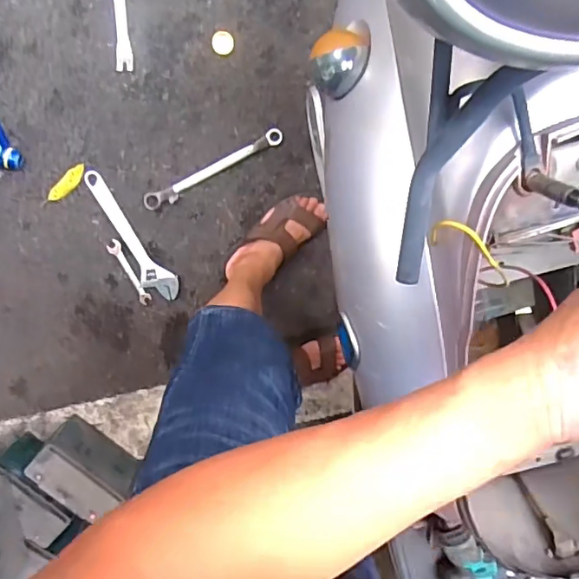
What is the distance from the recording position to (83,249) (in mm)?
1137

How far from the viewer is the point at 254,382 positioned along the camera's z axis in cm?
60.2

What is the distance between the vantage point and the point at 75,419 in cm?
118.2

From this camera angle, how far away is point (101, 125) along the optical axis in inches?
43.12

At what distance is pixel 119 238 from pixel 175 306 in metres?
0.17

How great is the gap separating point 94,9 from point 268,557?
1066mm

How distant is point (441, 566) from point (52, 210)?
3.164ft

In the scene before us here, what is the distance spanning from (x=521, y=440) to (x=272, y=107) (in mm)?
928

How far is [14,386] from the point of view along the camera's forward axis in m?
1.16

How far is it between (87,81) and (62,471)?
28.65 inches

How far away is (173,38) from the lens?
42.27 inches

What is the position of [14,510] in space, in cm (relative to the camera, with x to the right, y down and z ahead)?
(-48.5, 39.0, 100.4)

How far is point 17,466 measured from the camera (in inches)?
42.09

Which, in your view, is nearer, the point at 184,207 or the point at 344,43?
the point at 344,43

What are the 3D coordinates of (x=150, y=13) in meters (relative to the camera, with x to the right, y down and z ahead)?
(-0.259, -0.515, 1.062)

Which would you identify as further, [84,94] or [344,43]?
[84,94]

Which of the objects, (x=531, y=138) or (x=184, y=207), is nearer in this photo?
(x=531, y=138)

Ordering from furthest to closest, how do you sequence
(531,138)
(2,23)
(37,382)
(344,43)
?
1. (37,382)
2. (2,23)
3. (344,43)
4. (531,138)

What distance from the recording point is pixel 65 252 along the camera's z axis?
1139mm

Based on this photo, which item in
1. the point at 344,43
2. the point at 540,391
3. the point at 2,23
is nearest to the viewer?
the point at 540,391

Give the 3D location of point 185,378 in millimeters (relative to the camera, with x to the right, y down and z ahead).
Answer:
(-114, 98, 626)

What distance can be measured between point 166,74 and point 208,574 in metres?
1.00

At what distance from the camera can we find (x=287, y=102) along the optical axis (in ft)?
3.62
